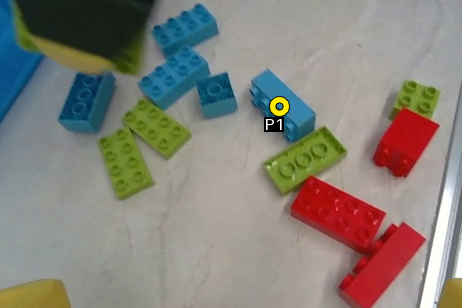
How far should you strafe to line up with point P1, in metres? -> right 0.024 m
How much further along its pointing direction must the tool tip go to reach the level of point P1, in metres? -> 0.226 m
